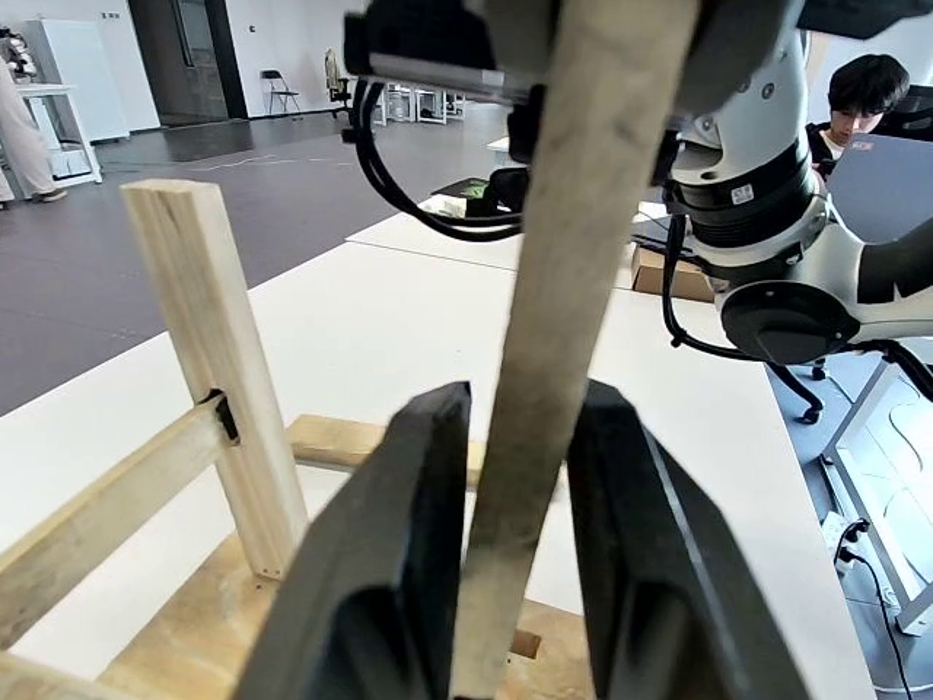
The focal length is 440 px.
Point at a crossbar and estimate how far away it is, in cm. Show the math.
Pixel: (88, 509)
Opposite edges: (80, 492), (125, 542)
Apparent size = sqrt((125 - 80)^2 + (542 - 492)^2) = 67 px
Actual size ≈ 2.3 cm
Distance = focal length * actual size / apparent size = 440 * 2.3 / 67 = 15.1 cm
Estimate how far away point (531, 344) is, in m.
0.068
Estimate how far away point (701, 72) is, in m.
0.060
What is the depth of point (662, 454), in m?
0.070
